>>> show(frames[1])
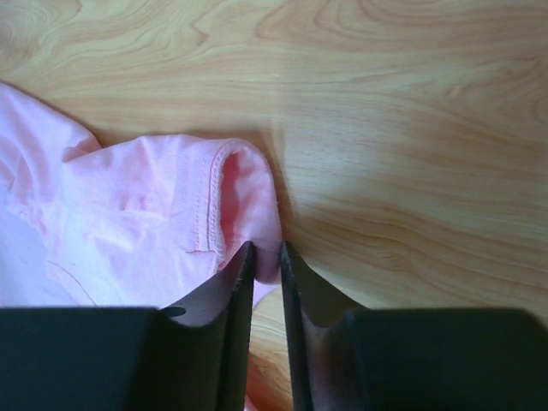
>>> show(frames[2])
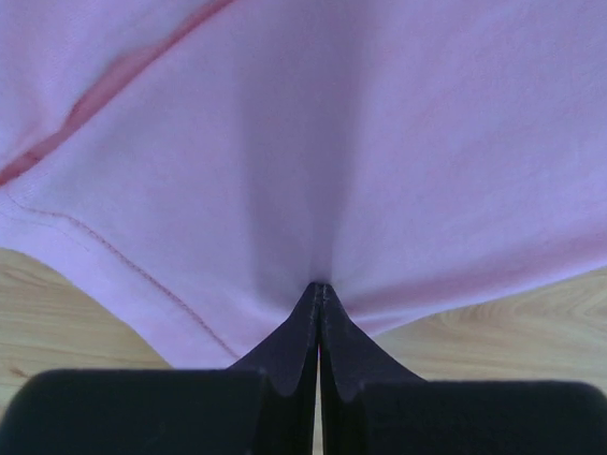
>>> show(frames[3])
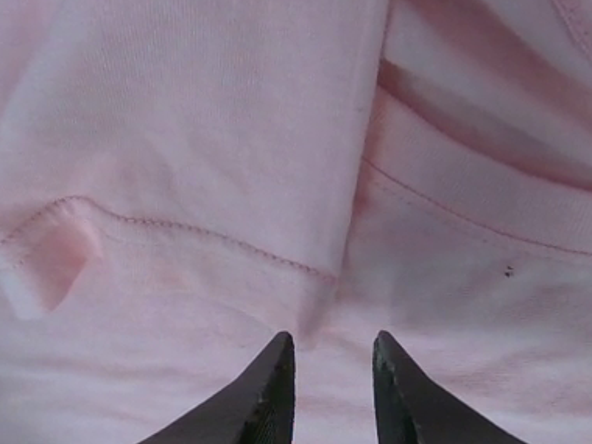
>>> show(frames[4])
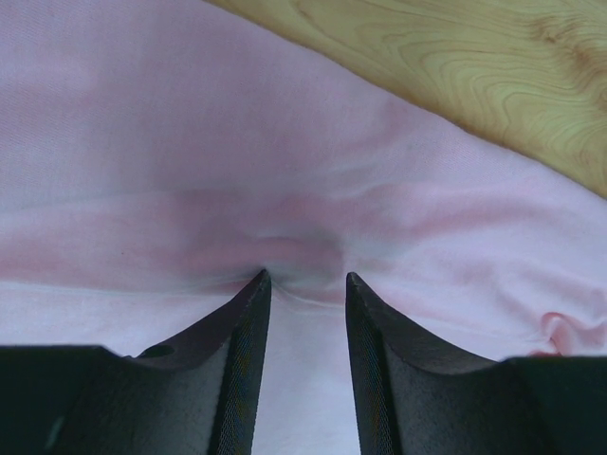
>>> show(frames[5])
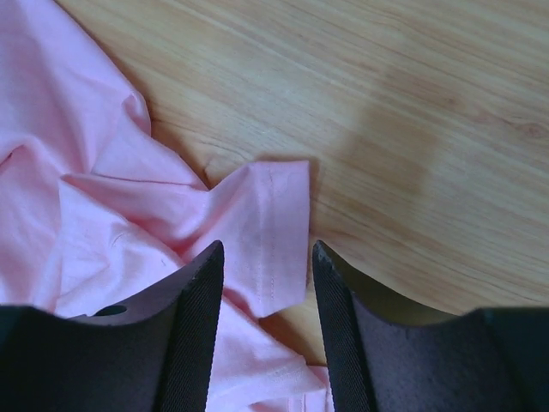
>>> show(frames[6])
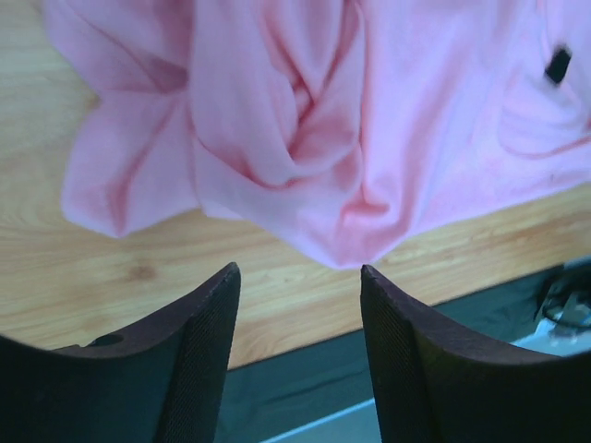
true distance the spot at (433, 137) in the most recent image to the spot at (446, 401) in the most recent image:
6.9 inches.
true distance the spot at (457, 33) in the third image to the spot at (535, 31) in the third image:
0.5 inches.
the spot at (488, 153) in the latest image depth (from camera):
10.4 inches.
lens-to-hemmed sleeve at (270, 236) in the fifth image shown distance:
6.2 inches.
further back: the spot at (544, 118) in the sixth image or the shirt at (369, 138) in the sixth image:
The spot at (544, 118) in the sixth image.
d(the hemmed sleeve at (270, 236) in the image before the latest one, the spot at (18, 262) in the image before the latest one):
6.7 inches.
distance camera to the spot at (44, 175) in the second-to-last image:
7.4 inches.
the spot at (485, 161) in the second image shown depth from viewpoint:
4.6 inches.
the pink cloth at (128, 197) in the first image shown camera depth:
7.3 inches.
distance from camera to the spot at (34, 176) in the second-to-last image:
7.4 inches.
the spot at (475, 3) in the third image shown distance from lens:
4.2 inches.
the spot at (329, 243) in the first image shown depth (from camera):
5.4 inches.
